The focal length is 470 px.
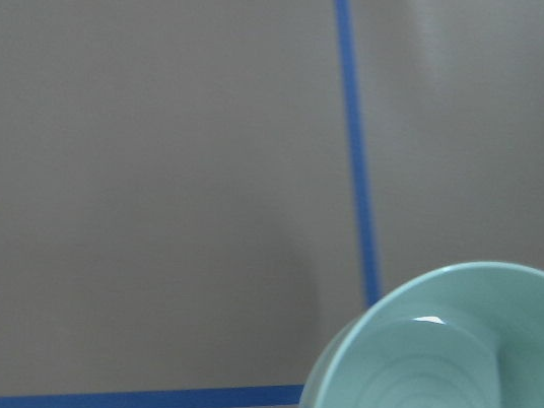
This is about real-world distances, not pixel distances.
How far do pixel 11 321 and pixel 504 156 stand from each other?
1.024 feet

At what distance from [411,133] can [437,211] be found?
53mm

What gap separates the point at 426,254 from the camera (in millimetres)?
289

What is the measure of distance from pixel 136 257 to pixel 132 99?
0.096m

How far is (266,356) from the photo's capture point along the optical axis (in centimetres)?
25.9

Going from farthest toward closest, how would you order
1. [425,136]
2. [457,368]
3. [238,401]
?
[425,136]
[238,401]
[457,368]

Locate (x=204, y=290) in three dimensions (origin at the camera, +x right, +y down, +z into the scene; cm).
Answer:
(-3.8, 4.8, 26.3)

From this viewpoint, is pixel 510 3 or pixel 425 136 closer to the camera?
pixel 425 136

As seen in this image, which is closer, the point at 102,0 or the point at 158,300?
the point at 158,300

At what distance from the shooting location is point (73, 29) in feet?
0.949

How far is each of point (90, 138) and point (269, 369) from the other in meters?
0.166

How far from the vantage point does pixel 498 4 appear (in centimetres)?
34.6

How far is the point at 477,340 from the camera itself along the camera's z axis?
0.217 m

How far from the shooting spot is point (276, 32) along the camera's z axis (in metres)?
0.311

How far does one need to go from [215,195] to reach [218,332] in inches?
3.06

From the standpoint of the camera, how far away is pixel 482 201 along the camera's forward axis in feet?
0.996

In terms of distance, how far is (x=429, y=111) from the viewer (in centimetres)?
31.4

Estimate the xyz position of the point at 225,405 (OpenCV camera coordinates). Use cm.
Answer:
(-2.4, 10.6, 25.0)

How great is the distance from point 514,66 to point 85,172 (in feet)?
0.969

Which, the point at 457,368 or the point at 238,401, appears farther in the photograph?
the point at 238,401

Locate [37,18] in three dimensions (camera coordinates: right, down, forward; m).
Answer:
(-0.145, -0.115, 0.287)

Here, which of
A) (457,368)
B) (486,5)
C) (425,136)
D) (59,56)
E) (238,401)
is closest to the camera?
(457,368)

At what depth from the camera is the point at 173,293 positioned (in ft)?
0.852
